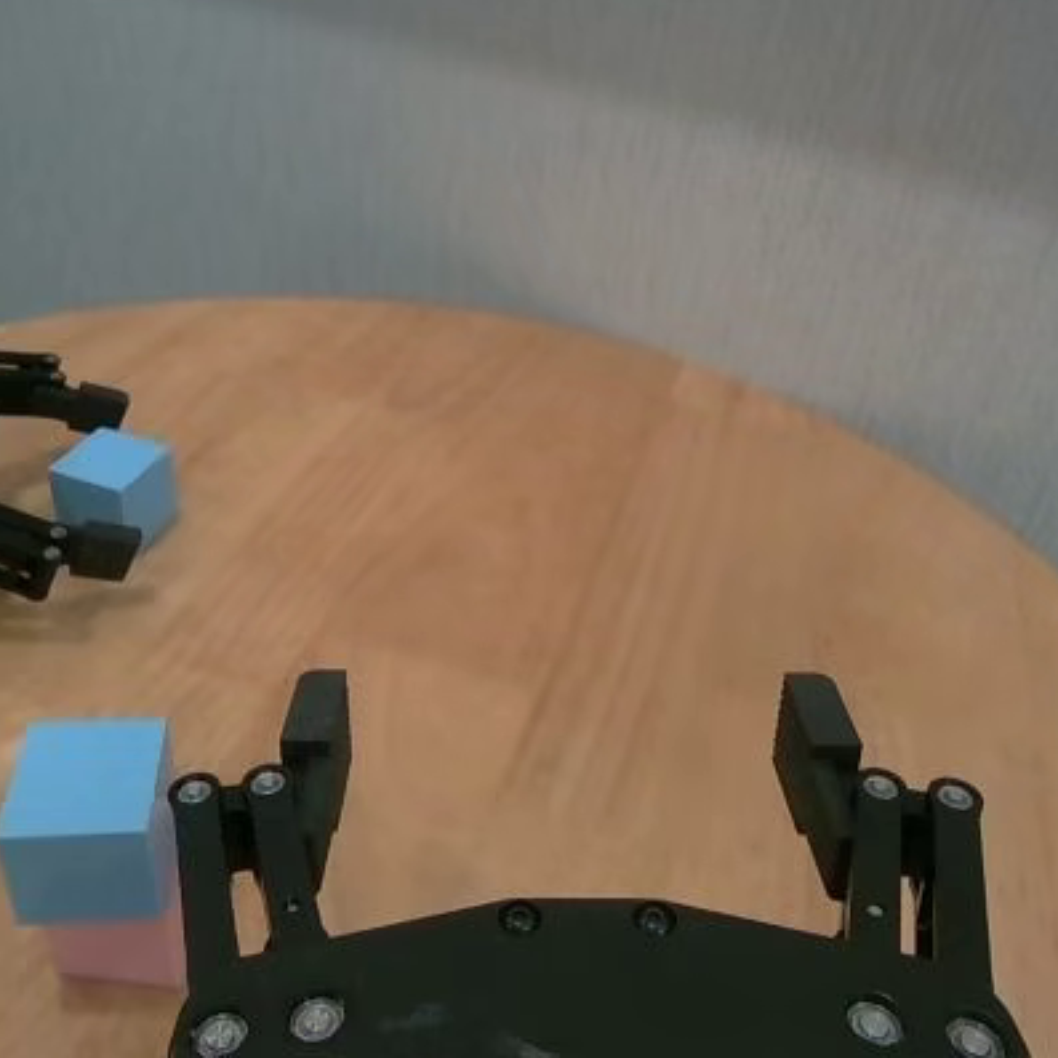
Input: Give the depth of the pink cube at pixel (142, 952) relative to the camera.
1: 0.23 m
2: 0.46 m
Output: 1: 0.23 m
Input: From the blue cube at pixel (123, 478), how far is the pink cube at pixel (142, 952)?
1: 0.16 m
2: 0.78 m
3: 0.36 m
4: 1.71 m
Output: 1: 0.16 m
